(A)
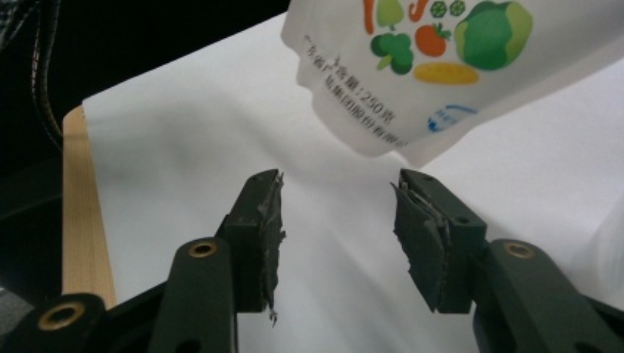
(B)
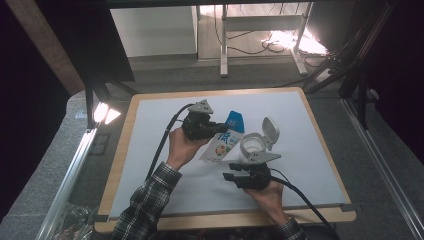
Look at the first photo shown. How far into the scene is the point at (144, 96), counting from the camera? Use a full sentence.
Measured from the camera, the point at (144, 96) is 33.0 centimeters away.
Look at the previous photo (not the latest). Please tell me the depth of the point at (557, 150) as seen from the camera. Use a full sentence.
Seen from the camera, the point at (557, 150) lies at a depth of 17.1 centimeters.
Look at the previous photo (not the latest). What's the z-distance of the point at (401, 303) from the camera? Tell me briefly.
The depth of the point at (401, 303) is 13.4 centimeters.
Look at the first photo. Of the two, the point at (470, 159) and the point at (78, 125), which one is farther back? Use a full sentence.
When the point at (470, 159) and the point at (78, 125) are compared by camera distance, the farther is the point at (78, 125).
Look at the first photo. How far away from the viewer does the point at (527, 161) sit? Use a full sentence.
The point at (527, 161) appears at a camera distance of 17.1 centimeters.
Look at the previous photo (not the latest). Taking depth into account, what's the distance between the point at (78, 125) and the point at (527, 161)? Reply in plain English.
Straight-line distance, the point at (78, 125) to the point at (527, 161): 42.1 centimeters.
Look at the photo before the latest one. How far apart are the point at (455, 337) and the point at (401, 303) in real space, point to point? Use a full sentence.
Measured in 3D, the distance from the point at (455, 337) to the point at (401, 303) is 2.3 centimeters.
